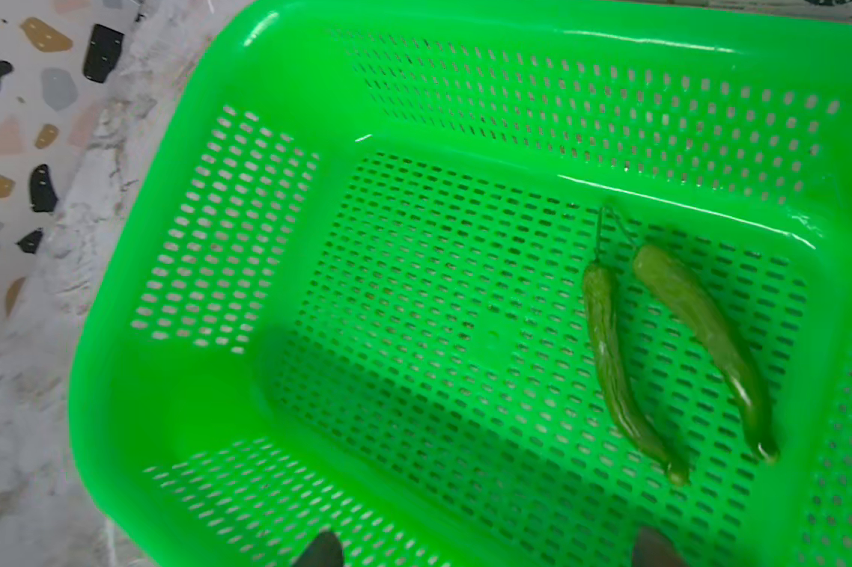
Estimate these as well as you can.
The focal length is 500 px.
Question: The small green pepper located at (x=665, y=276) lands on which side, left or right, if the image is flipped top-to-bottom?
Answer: right

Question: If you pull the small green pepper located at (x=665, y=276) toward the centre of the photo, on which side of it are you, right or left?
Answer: left

